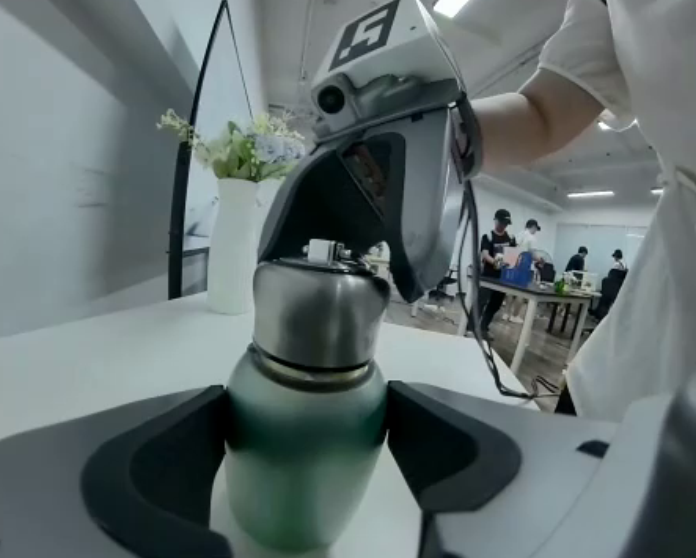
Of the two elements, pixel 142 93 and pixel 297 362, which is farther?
pixel 142 93

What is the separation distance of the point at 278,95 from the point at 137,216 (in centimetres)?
358.4

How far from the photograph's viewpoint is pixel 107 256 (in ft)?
1.86

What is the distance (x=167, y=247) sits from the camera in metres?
1.00

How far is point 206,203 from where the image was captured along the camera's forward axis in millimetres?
718

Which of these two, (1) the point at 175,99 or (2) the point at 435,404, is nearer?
(2) the point at 435,404

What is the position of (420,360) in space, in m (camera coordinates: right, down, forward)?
(0.112, 0.124, 0.356)

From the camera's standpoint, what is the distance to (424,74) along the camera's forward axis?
0.11 m

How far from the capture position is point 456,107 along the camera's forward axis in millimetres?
107

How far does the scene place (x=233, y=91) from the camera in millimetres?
836

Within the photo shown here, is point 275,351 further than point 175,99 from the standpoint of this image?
No

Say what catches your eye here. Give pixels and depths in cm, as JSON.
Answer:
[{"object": "bottle", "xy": [302, 447], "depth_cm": 7.9}]

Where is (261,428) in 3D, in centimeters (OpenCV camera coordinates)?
(-3.1, 5.8, 7.9)

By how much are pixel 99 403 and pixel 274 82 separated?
408.8cm

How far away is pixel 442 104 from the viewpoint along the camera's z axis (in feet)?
0.33

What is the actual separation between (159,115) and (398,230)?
1.23 m

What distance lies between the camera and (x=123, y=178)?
58.1 centimetres

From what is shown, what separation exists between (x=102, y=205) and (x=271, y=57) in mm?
3108
